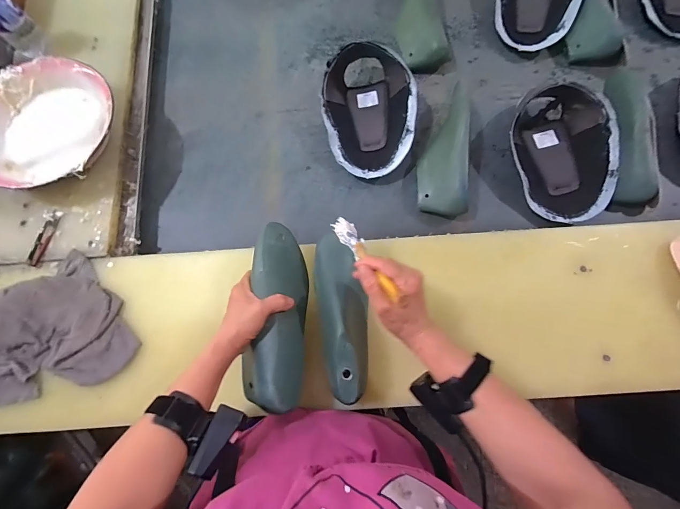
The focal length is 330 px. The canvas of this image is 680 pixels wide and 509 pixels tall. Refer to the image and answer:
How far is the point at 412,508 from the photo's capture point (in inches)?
8.43

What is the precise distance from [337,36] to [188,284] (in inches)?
23.70

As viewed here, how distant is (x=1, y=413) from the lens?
0.51 meters

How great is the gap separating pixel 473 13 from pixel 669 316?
2.211 feet

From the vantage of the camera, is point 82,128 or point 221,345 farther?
point 82,128

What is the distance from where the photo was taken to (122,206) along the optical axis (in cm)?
59.7

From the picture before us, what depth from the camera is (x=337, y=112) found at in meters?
0.65

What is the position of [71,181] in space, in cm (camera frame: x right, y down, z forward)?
(-47.2, -12.8, 57.1)

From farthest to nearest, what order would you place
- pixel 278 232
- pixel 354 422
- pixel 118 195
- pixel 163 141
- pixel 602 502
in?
pixel 163 141 → pixel 118 195 → pixel 278 232 → pixel 354 422 → pixel 602 502

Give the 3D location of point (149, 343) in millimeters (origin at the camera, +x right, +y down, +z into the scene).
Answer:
(-313, 146, 533)

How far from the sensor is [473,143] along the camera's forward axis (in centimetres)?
62.9

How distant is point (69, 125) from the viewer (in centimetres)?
59.2

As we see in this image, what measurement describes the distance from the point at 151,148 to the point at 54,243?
9.85 inches

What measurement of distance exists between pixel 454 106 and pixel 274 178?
0.36 metres

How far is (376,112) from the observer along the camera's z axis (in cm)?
63.5

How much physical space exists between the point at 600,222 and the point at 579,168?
10.5 cm

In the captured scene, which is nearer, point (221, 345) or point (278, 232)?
point (221, 345)

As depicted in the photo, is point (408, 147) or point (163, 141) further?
point (163, 141)

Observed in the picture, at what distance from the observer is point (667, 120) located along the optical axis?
0.59 meters

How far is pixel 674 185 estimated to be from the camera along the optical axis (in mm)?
584

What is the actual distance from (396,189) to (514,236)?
22.2cm

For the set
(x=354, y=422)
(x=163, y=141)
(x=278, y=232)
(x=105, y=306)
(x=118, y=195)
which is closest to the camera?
(x=354, y=422)

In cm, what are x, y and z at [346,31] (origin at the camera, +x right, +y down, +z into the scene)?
(1.3, -48.5, 70.8)
